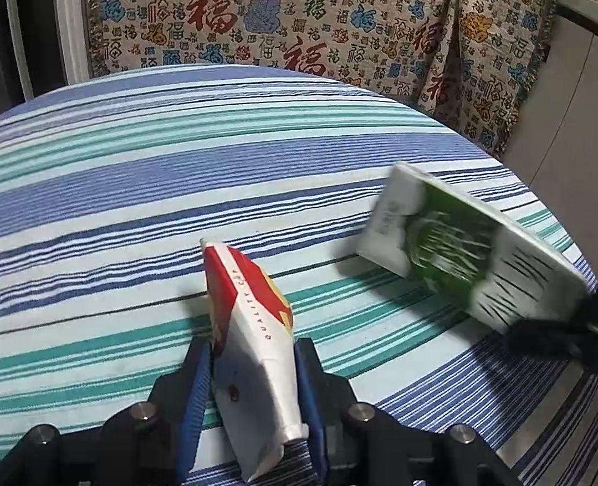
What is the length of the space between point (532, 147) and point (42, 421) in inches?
36.88

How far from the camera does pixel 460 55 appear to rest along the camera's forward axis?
74.1 centimetres

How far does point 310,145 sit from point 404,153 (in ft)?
0.286

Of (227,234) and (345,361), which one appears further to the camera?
(227,234)

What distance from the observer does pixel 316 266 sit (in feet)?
0.573

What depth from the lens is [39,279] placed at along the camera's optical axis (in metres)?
0.133

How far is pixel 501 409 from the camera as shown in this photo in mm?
132

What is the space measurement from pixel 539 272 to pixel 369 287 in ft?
0.289

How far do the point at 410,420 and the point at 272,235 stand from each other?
0.380 ft

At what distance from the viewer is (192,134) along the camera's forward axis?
0.245 meters

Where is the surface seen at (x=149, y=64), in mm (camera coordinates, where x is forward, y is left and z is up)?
(656, 327, 419)

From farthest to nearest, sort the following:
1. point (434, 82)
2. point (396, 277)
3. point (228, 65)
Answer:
1. point (434, 82)
2. point (228, 65)
3. point (396, 277)

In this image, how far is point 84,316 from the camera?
4.98 inches

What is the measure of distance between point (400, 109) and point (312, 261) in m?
0.280

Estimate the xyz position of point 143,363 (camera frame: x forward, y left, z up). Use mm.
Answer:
(119, 60, -48)

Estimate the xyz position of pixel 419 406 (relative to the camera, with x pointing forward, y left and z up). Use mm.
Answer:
(129, -54, -69)

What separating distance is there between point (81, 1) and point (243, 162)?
65.2cm

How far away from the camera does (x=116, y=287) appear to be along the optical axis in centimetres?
14.1

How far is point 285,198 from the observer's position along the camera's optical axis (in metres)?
0.208

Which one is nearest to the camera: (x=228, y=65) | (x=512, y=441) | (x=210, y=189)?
(x=512, y=441)

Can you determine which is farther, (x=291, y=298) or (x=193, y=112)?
(x=193, y=112)

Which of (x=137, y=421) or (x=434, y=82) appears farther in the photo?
(x=434, y=82)

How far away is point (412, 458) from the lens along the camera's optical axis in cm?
6.7
